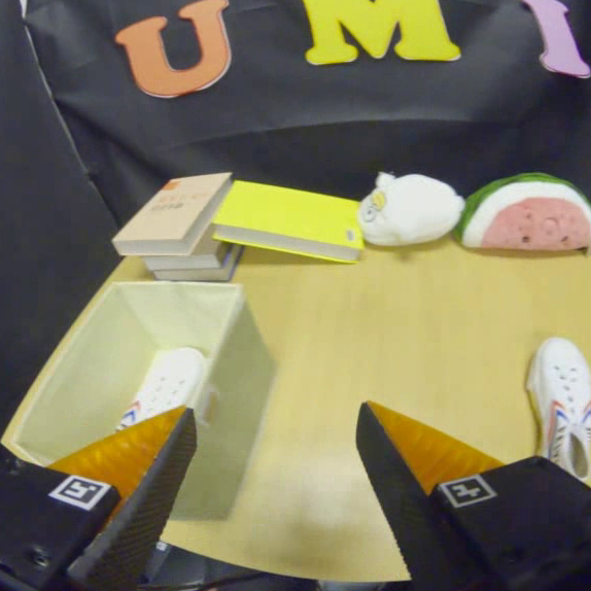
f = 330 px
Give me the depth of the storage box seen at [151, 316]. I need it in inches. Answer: 16.4 inches
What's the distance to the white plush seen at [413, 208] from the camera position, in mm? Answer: 519 millimeters
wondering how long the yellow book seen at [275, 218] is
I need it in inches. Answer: 10.0 inches
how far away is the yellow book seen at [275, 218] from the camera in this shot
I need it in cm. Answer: 56.8 centimeters
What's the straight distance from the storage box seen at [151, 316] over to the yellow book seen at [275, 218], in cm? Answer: 28.4 centimeters
